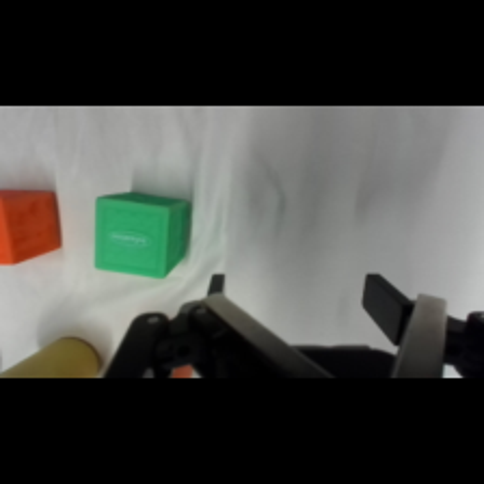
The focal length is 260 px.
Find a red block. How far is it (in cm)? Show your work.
Location: (29, 225)
Opposite edges: (30, 191), (30, 258)
Size in pixels = 258 - 191 = 67 px
Real size ≈ 5.7 cm
Distance from the camera = focal length * real size / size in pixels = 260 * 5.7 / 67 = 22.1 cm
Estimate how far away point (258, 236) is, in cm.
23.3
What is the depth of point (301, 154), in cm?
21.7
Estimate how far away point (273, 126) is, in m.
0.214
